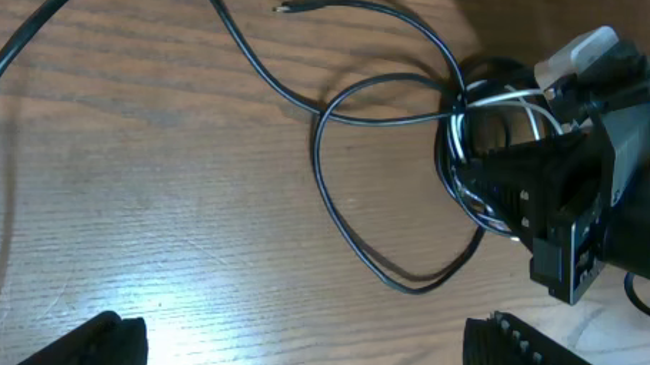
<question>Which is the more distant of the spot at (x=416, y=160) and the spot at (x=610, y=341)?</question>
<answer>the spot at (x=610, y=341)</answer>
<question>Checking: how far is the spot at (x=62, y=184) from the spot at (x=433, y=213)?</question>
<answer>9.7 inches</answer>
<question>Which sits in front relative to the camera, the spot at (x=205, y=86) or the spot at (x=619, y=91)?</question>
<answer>the spot at (x=619, y=91)</answer>
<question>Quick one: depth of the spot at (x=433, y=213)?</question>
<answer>13.7 inches</answer>
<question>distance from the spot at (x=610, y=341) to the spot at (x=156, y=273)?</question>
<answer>17.2 inches</answer>
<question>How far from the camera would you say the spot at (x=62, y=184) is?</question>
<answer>9.6 inches</answer>
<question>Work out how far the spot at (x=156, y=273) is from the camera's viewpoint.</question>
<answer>10.7 inches</answer>
